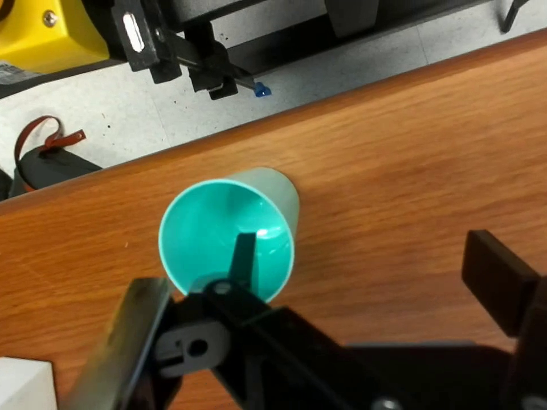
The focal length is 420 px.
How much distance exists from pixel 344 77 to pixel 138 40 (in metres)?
0.771

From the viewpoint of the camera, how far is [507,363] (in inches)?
3.34

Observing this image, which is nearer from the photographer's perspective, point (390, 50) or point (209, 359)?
point (209, 359)

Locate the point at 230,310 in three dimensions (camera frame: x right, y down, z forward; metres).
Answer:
(-0.011, 0.027, 0.107)

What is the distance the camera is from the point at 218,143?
0.225 metres

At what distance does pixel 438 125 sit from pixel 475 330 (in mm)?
109

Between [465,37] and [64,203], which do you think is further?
[465,37]

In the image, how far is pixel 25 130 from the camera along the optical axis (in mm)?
1130

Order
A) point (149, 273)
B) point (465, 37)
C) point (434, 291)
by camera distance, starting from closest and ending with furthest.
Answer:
point (434, 291)
point (149, 273)
point (465, 37)

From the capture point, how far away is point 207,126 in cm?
102.6

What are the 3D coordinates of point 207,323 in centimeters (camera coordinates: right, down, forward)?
(-1.8, 3.2, 11.3)

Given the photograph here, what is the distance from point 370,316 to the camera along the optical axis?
22.5 cm

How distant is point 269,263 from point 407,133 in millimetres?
92

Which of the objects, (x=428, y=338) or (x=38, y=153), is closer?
(x=428, y=338)

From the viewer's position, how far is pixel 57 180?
1043mm

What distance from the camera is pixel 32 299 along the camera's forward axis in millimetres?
265

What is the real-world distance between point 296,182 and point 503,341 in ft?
0.449

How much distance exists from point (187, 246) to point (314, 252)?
7.7 centimetres

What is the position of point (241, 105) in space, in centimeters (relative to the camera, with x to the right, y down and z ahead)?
(-7.6, -23.6, 99.5)

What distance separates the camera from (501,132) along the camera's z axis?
0.194 meters

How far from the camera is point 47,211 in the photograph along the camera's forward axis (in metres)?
0.251

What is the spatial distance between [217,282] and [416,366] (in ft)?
0.187

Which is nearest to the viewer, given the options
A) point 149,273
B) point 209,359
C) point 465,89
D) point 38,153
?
point 209,359
